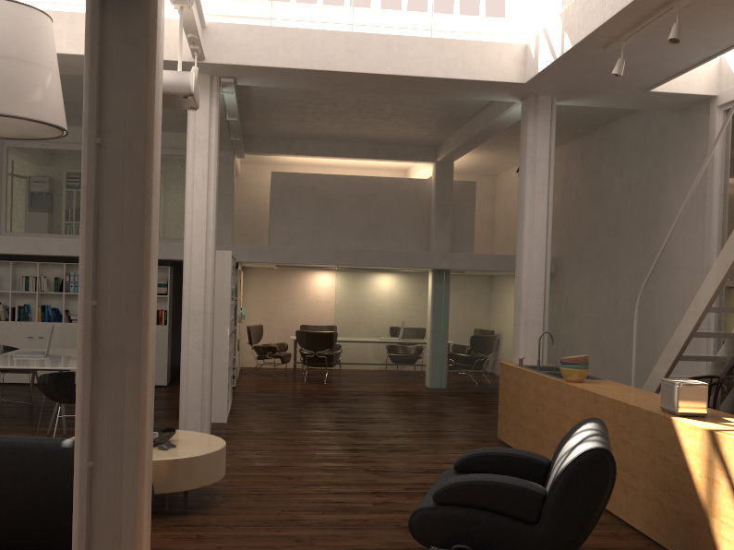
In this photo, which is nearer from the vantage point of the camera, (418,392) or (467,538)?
(467,538)

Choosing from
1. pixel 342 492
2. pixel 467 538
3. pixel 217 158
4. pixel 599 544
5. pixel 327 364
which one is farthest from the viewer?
pixel 327 364

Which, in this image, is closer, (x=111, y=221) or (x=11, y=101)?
(x=111, y=221)

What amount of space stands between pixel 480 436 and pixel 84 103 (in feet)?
29.3

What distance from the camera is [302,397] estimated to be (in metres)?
16.0

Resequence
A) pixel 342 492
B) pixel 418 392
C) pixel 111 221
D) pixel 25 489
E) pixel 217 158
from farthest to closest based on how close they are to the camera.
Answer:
pixel 418 392
pixel 217 158
pixel 342 492
pixel 25 489
pixel 111 221

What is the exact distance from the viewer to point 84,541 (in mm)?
4792

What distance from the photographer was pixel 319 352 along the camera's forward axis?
1837 cm

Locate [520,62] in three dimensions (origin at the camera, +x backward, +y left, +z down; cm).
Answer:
(-1097, -203, -282)

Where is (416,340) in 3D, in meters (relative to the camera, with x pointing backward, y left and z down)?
(-17.46, -1.06, 1.39)

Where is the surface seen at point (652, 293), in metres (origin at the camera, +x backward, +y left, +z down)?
(-13.09, -4.55, 0.30)

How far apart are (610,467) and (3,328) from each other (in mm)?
14009

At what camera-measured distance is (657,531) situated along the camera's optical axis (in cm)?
717

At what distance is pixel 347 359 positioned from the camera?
56.7 ft

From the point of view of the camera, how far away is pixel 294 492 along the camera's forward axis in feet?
28.3

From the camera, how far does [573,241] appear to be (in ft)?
54.1

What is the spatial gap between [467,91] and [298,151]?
22.0ft

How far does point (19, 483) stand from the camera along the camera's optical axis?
5337 mm

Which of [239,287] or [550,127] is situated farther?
[239,287]

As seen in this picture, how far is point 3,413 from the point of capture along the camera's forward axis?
12944mm

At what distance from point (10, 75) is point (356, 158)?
35.6 ft

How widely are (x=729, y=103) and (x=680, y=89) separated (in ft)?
2.19

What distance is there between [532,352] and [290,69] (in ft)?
16.8
